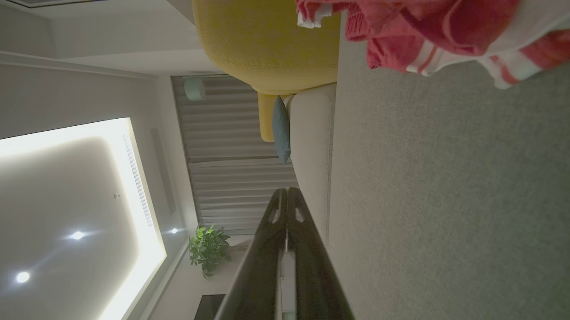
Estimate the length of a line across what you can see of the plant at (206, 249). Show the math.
Physical size ≈ 69.8 cm
Edges: (191, 263), (223, 234)
Size in the image = √((223 - 191)² + (263 - 234)²) = 43 px
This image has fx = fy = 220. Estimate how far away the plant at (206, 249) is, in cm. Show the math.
Depth = focal length · physical size / size in the image = 220 · 69.8 / 43 = 357.1 cm
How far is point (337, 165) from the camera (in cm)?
38.0
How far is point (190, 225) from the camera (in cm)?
435.1
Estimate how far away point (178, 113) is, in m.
3.70
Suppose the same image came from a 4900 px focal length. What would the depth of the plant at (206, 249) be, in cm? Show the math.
Depth = focal length · physical size / size in the image = 4900 · 69.8 / 43 = 7954.0 cm
